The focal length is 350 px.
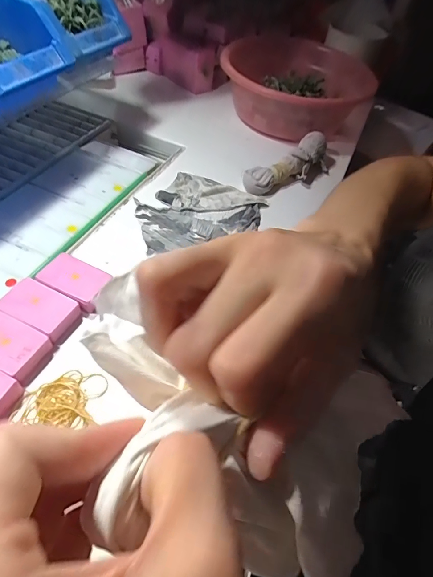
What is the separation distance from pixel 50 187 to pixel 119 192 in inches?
3.60

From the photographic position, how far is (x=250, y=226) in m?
0.47

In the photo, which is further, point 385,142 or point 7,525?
point 385,142

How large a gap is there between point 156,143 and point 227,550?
0.59 m

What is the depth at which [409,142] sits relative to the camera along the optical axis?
73.7cm

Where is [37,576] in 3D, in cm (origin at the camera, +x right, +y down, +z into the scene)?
(-3.6, 5.8, 7.0)

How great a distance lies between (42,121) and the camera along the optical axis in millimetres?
579

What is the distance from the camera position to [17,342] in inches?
12.44

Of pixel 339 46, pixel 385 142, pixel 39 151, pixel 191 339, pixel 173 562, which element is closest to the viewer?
pixel 173 562

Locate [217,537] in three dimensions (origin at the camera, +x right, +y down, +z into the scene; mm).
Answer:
(0, 56, 78)

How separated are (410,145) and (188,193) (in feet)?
1.76

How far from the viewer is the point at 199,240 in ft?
1.42

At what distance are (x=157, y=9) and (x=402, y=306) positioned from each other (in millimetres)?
894

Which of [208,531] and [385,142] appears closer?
[208,531]

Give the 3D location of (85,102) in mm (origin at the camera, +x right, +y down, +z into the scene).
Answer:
(-234, -334, 628)

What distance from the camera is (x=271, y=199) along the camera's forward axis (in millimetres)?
504

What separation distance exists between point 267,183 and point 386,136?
36.9 cm

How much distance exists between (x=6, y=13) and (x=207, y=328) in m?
0.50

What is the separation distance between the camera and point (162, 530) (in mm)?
79

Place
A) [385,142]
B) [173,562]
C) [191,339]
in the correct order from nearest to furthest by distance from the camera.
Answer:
1. [173,562]
2. [191,339]
3. [385,142]

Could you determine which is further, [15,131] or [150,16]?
[150,16]

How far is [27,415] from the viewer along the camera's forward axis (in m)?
0.29

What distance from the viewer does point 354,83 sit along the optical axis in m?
0.59
